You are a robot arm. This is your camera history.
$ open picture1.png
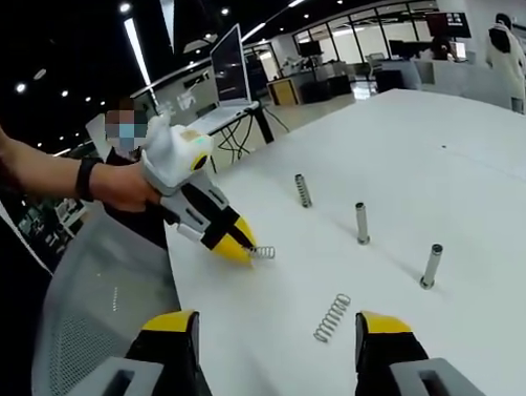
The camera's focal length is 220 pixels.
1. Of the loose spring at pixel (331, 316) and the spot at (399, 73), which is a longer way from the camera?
The spot at (399, 73)
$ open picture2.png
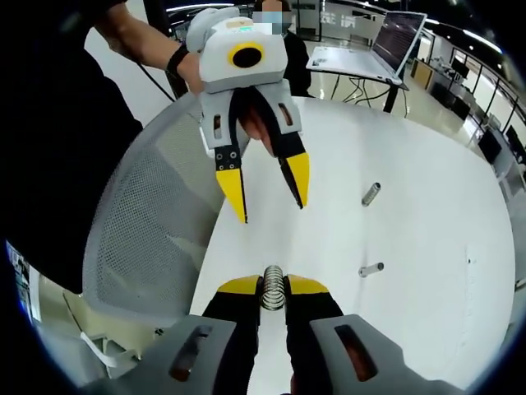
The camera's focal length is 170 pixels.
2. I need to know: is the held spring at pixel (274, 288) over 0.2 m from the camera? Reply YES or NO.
NO
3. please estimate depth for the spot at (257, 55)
Roughly 0.10 m
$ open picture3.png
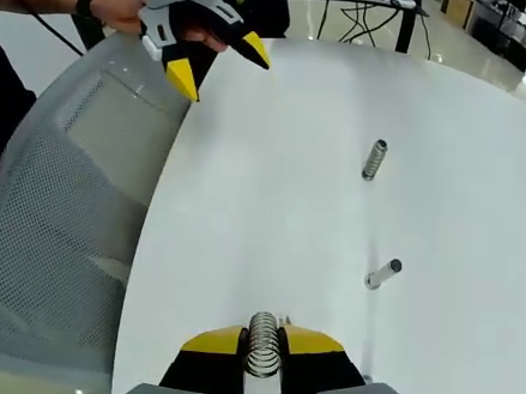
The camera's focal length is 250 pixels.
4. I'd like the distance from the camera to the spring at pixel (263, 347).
Roughly 0.10 m
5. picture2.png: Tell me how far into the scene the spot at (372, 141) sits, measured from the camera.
Roughly 0.37 m
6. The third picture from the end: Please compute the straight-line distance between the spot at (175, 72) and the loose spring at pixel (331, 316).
Roughly 6.33 m
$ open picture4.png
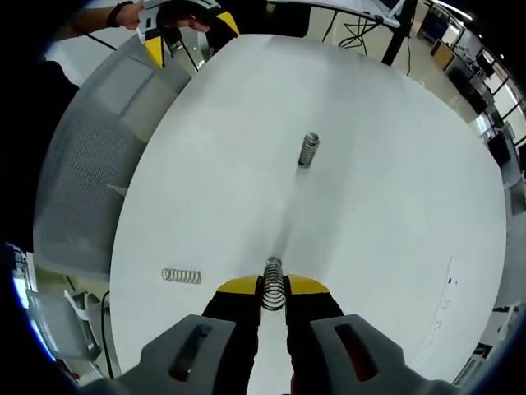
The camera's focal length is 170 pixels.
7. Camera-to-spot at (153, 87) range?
Roughly 0.22 m
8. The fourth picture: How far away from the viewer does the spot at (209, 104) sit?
Roughly 0.24 m
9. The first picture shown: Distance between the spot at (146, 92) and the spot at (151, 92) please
Roughly 0.12 m
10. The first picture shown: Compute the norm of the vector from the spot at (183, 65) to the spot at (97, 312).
Roughly 6.27 m
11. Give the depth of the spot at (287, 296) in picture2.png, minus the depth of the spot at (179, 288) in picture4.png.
-0.09 m
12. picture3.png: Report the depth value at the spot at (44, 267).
Roughly 0.19 m
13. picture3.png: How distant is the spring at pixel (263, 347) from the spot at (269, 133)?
Roughly 0.28 m
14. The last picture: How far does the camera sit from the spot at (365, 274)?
Roughly 0.18 m
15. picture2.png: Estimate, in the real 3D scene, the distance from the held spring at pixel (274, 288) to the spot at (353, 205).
Roughly 0.24 m
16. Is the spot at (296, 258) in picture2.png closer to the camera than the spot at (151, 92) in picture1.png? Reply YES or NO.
YES
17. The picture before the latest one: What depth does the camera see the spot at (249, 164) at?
Roughly 0.31 m
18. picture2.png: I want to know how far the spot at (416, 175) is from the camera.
Roughly 0.31 m
